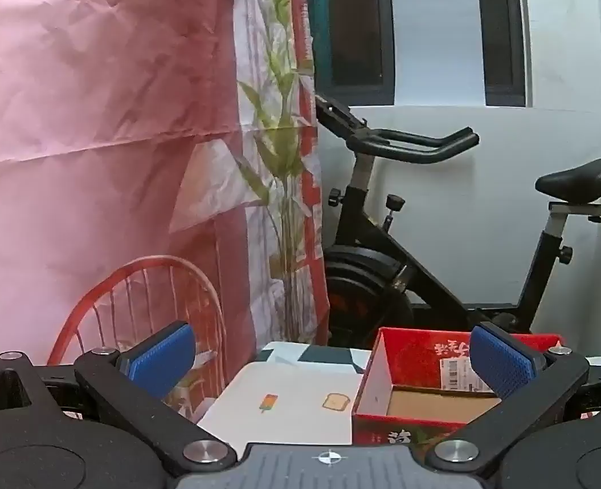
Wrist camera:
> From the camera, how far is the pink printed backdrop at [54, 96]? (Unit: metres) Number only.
0.355
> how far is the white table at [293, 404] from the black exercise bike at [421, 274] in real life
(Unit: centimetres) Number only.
65.8
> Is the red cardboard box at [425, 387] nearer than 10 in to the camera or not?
No.
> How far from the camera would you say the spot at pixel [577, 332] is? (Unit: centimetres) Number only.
134.1
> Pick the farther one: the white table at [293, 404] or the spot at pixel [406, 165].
spot at pixel [406, 165]
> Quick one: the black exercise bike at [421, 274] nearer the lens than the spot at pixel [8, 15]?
No.
